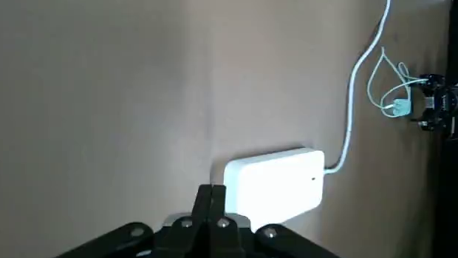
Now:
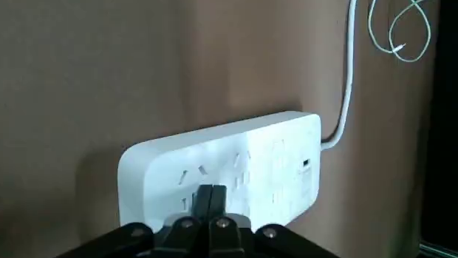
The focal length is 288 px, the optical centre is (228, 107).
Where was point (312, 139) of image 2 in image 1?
[318, 165]
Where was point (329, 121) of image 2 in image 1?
[332, 155]
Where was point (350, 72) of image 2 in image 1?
[349, 123]
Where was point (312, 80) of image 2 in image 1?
[321, 129]
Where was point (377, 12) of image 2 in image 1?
[375, 79]
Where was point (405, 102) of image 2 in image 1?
[406, 143]
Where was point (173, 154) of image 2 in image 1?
[249, 166]
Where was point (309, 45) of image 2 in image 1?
[319, 107]
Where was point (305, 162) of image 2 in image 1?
[313, 178]
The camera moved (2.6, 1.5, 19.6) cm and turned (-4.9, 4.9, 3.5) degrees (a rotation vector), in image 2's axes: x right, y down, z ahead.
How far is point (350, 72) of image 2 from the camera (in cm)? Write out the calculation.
In image 1: (349, 123)
Lens distortion: small
Corrected for the turn = (349, 123) rotated by (4.9, -4.9, -3.5) degrees = (321, 92)
Shift in x = 321 − 350 = -29 px
Pixels from centre = 321 − 228 = 93 px
Depth = (focal length × move right − pixels from centre × move ahead) / shift = (288 × 2.6 − 93 × 19.6) / (-29) = (748.8 − 1822.8) / (-29) = -1074 / (-29) = 37.0 cm
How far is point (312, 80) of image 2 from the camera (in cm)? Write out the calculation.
In image 1: (321, 129)
Lens distortion: small
Corrected for the turn = (321, 129) rotated by (4.9, -4.9, -3.5) degrees = (295, 99)
Shift in y = 99 − 80 = 19 px
Pixels from centre = 99 − 107 = -8 px
Depth = (focal length × move down − pixels from centre × move ahead) / shift = (288 × 1.5 − (-8) × 19.6) / 19 = (432 − (-156.8)) / 19 = 588.8 / 19 = 31.0 cm
